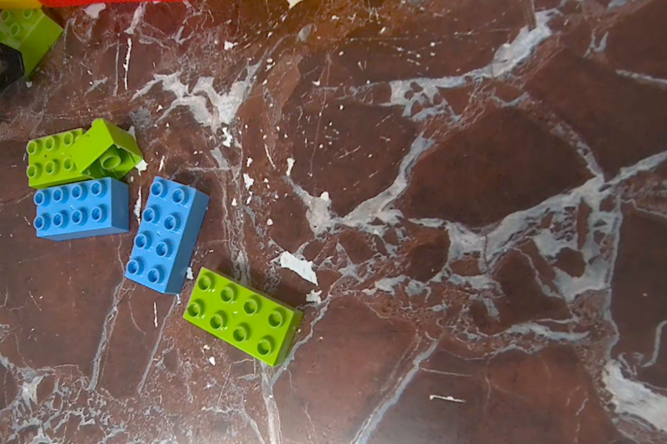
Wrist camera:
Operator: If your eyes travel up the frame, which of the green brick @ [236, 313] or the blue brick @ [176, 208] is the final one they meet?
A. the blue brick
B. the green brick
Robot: A
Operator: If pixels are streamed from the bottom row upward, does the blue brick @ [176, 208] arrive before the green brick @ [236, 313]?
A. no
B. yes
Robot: A
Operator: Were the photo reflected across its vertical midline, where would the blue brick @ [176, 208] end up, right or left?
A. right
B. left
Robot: A
